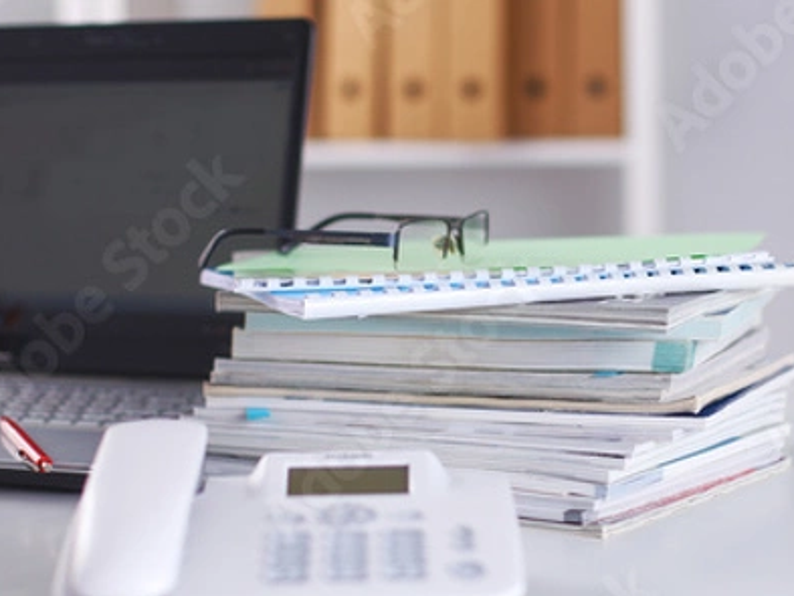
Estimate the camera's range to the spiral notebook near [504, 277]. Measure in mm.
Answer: 1121mm
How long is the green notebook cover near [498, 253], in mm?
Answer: 292mm
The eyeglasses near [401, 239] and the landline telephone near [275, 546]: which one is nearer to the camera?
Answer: the landline telephone
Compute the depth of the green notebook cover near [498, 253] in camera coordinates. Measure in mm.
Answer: 1224mm
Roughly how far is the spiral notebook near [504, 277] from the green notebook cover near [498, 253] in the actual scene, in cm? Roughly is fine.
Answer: 11cm
